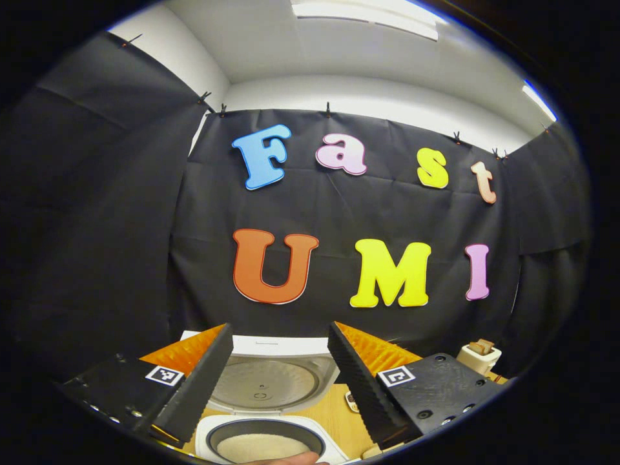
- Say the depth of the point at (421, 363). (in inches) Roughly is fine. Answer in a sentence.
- The distance from the camera to the point at (421, 363) is 3 inches.
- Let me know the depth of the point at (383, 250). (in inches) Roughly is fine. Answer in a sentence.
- The depth of the point at (383, 250) is 28 inches.
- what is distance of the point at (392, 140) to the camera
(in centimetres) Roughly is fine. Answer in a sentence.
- The point at (392, 140) appears at a camera distance of 79 centimetres.
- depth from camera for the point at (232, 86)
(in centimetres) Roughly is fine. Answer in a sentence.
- In this image, the depth of the point at (232, 86) is roughly 126 centimetres.
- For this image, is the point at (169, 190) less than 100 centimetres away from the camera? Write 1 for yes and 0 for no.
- 1
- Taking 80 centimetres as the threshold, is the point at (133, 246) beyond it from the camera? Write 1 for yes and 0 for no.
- 0
